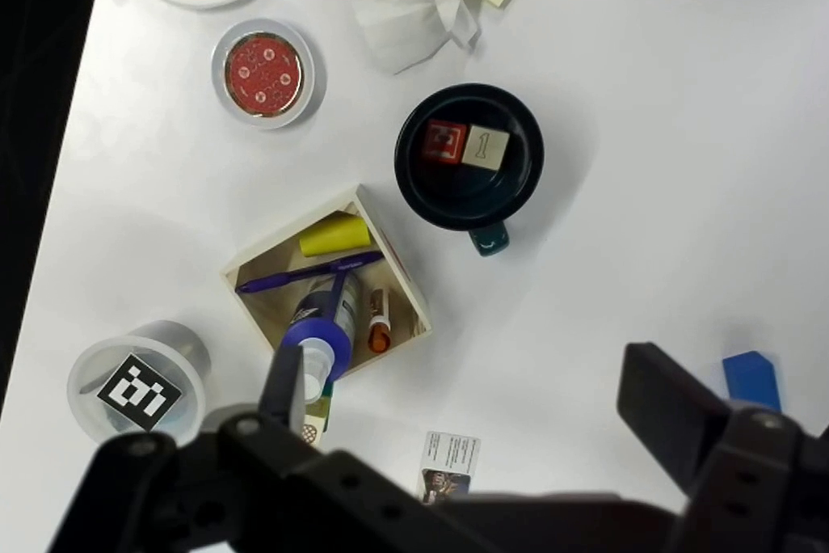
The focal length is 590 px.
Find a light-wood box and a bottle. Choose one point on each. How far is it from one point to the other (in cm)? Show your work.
Light-wood box: at (410, 318), depth ≈ 52.2 cm
Bottle: at (321, 330), depth ≈ 41.2 cm
Offset across the image ≈ 7.3 cm
Depth offset = 52.2 - 41.2 = 11.0 cm
Distance = √(offset across the image² + depth offset²) = √(7.3² + 11.0²) = 13.2 cm
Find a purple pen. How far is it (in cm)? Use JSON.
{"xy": [353, 261], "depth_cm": 51.0}
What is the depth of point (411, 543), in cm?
7.6
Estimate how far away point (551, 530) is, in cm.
8.9
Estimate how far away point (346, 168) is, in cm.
51.3
